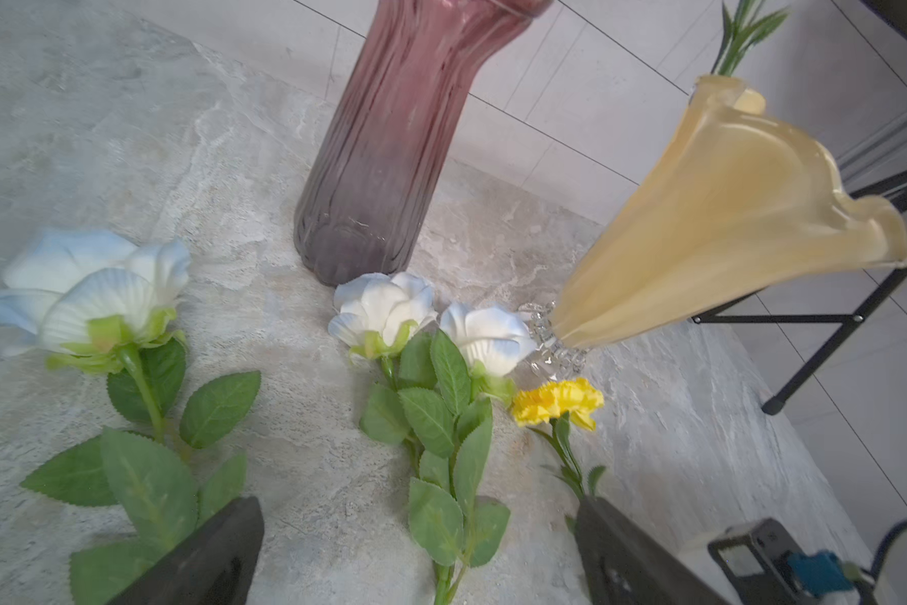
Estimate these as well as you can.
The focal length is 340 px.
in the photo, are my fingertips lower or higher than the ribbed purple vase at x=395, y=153 In the photo, the fingertips appear lower than the ribbed purple vase at x=395, y=153.
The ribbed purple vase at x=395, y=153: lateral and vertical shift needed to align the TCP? 1.6 centimetres left and 7.4 centimetres up should do it.
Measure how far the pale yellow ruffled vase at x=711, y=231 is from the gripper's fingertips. Estimated at 22.8 centimetres.
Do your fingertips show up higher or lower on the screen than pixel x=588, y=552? The fingertips are higher in the image.
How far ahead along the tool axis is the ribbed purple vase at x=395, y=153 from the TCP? Roughly 16.8 centimetres.
